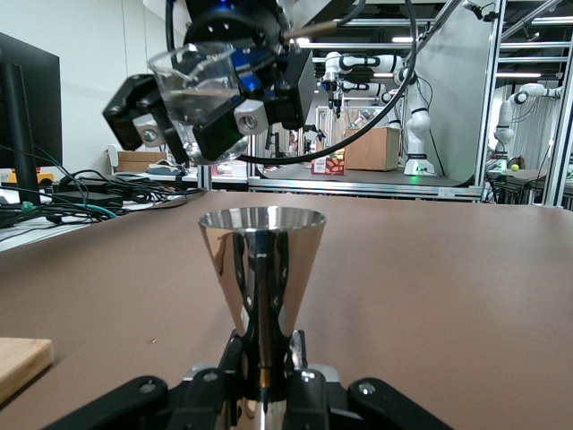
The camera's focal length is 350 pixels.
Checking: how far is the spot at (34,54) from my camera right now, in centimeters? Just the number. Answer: 90.8
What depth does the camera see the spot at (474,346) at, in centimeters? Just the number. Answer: 29.7
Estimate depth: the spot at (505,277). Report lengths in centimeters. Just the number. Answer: 46.7
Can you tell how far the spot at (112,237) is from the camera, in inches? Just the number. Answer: 24.5
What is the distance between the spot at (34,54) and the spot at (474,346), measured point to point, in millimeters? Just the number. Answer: 1167
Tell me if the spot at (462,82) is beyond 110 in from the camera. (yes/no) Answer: No.
